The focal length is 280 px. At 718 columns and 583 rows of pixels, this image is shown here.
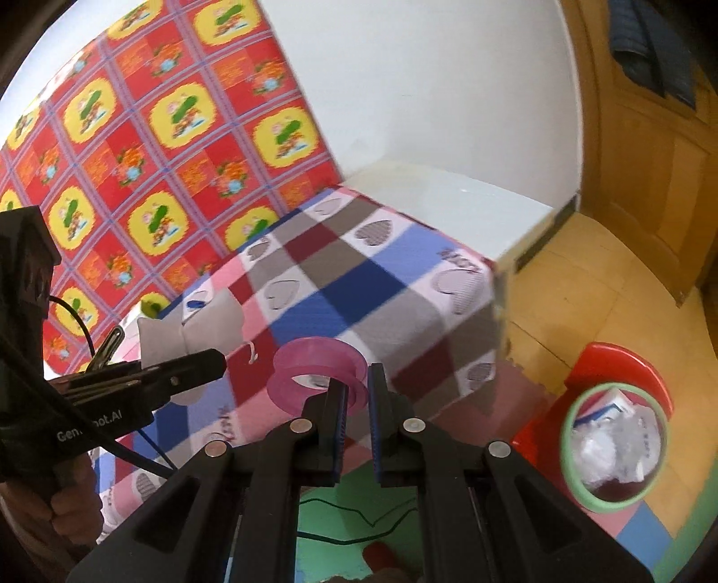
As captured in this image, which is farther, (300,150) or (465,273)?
(300,150)

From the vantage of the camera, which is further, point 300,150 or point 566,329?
point 566,329

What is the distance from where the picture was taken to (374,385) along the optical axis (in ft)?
0.333

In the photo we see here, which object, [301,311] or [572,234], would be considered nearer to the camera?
[301,311]

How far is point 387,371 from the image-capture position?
0.243m

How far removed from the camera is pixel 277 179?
477 mm

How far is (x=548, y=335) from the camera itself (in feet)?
2.930

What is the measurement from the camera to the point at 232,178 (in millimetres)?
433

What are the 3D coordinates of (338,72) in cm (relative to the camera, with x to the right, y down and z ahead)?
(-4.3, -44.9, 40.3)

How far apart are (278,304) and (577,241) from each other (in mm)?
1504

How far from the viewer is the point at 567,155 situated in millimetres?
935

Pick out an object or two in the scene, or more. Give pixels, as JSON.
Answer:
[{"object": "pink tape ring", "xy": [313, 372]}, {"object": "trash bin", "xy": [617, 451]}]

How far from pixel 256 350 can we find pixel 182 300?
11.52 inches

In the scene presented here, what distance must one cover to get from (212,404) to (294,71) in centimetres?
55.1

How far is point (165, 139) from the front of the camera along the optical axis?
0.326m

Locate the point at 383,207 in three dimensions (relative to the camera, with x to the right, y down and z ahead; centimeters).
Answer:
(3.5, -13.8, 38.8)

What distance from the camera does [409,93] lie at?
49.1 centimetres

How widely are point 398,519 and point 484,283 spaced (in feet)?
2.692
